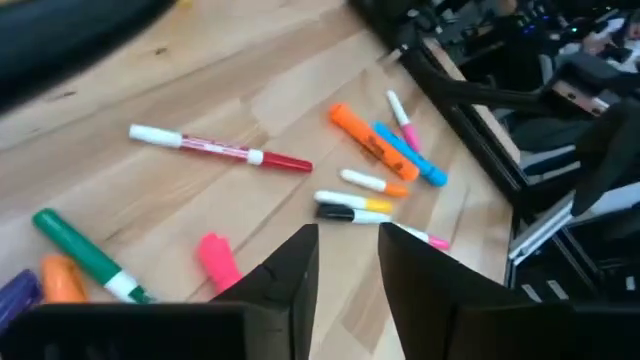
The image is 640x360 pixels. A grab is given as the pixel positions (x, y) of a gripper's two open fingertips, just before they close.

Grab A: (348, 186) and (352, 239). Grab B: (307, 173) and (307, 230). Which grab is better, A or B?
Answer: A

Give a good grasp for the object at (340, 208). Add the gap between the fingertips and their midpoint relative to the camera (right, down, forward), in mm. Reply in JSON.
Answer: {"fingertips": [[351, 188], [358, 235]], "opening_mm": 45, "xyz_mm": [30, 26, 295]}

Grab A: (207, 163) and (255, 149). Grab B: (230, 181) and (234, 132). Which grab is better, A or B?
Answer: B

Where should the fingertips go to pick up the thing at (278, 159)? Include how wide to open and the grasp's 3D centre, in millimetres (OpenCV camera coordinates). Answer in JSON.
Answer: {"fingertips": [[232, 138], [233, 174]], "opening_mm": 31, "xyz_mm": [-66, -20, 241]}

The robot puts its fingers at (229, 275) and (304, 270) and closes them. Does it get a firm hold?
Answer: No

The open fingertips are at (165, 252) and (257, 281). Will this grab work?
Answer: Yes

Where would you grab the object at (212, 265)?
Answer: [[186, 276], [239, 246]]

